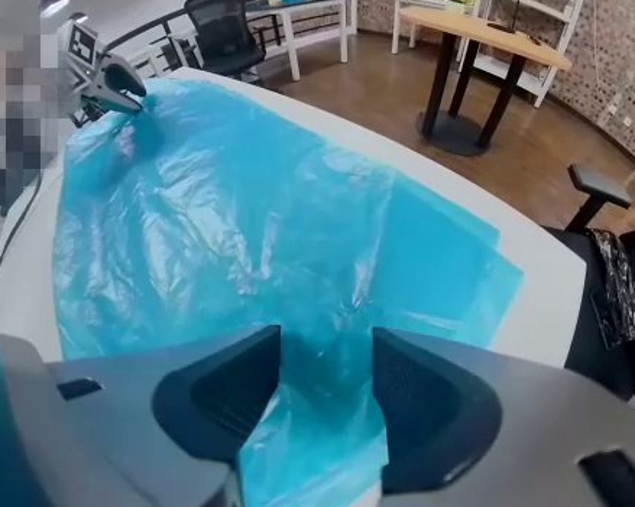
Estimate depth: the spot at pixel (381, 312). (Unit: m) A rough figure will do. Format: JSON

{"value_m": 0.11}

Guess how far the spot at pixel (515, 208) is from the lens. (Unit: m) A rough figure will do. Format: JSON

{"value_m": 0.95}

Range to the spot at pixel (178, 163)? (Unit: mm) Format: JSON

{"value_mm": 157}

